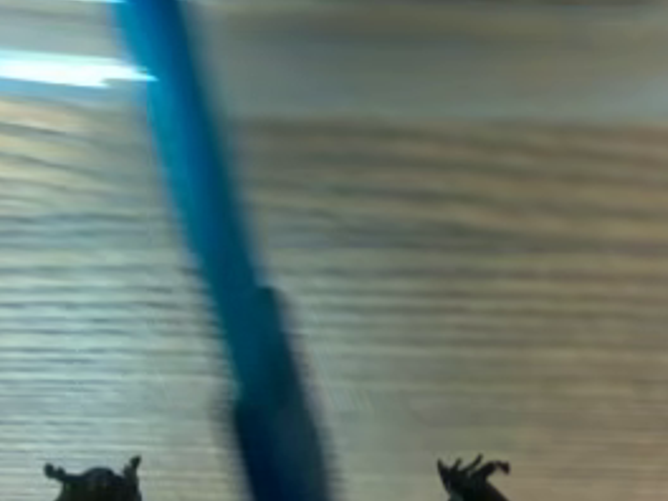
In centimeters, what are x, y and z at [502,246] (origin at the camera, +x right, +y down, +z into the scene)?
(3.6, -0.1, 17.9)

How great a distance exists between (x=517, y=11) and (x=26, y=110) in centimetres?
9.7

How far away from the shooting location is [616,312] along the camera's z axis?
189mm

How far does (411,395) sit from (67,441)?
85mm

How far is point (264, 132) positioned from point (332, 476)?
9.4 centimetres

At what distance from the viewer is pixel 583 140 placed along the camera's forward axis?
6.61 inches

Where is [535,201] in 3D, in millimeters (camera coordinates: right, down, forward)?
(42, -11, 174)

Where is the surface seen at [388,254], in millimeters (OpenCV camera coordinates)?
(12, 1, 179)

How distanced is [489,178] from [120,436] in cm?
10.8

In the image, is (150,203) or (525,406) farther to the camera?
(525,406)

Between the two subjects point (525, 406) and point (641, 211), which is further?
point (525, 406)

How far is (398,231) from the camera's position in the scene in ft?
0.579

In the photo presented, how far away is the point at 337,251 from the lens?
0.178m

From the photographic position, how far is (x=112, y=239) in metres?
0.174

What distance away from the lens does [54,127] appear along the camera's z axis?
0.528 ft

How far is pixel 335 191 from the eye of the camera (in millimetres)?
171

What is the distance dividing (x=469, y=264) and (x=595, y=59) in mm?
50

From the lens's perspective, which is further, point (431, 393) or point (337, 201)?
point (431, 393)

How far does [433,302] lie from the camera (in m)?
0.186

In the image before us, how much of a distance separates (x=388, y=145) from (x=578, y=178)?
0.040m

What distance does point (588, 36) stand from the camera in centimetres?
15.7
